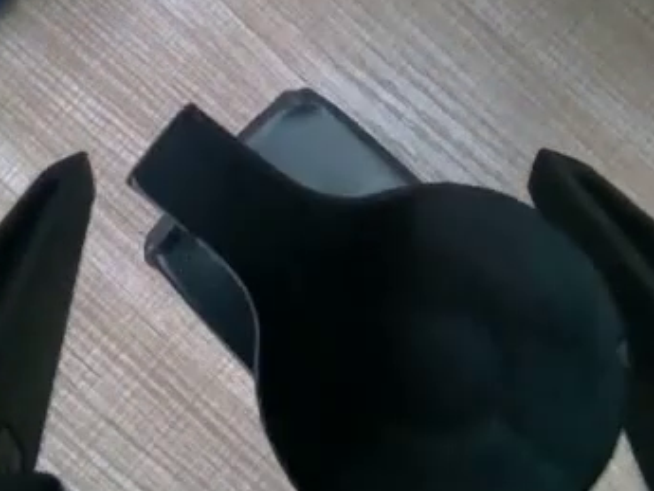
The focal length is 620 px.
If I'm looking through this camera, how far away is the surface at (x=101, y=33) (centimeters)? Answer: 16.2
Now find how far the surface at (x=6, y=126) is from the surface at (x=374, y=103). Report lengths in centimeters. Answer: 10.2
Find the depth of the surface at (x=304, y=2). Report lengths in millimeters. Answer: 171
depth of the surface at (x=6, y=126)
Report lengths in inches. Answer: 6.3
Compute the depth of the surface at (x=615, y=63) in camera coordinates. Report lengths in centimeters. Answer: 18.7
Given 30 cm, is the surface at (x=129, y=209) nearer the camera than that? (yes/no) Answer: Yes.
